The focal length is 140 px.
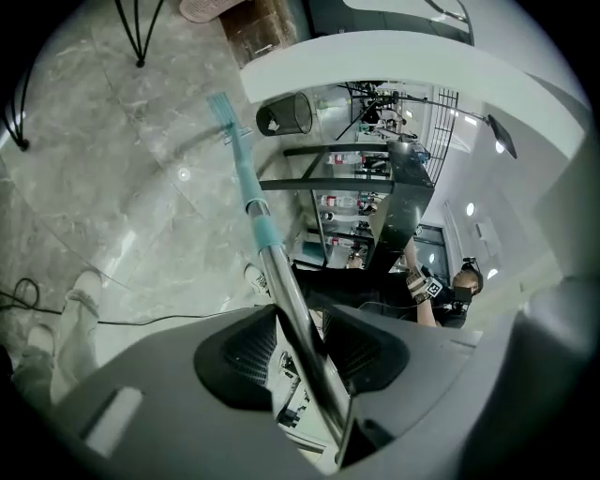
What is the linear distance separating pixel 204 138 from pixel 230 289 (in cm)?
78.2

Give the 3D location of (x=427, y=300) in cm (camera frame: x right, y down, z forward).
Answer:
(63.7, 31.5, 53.5)

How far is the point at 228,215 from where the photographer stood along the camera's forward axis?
0.667 m

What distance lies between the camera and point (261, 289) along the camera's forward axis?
0.887 meters

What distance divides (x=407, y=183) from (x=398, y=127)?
5.196 metres

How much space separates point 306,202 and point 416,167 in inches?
39.80

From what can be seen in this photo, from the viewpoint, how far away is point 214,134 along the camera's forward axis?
0.484m

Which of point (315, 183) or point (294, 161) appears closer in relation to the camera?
point (315, 183)

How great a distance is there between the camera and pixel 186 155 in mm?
410

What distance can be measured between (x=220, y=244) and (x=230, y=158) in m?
0.428

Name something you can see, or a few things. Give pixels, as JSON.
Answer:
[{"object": "steel shaft", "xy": [278, 277]}]

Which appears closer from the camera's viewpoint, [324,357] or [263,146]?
[324,357]

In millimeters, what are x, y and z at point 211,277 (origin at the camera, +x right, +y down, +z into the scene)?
(-447, 201, 627)

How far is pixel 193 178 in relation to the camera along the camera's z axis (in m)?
0.467

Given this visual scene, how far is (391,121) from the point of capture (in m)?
3.245

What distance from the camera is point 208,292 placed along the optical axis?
0.618 meters

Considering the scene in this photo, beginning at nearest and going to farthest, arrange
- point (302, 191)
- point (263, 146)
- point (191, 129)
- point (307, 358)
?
point (307, 358)
point (191, 129)
point (263, 146)
point (302, 191)

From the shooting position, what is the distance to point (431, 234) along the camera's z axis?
5397mm
